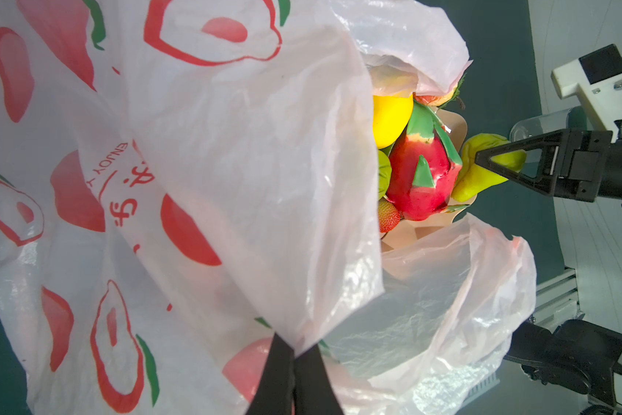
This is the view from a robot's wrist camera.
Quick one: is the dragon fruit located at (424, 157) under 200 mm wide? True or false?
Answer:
True.
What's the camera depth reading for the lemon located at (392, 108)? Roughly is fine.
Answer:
272 mm.
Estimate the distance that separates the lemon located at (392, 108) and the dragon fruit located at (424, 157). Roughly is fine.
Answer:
71 mm.
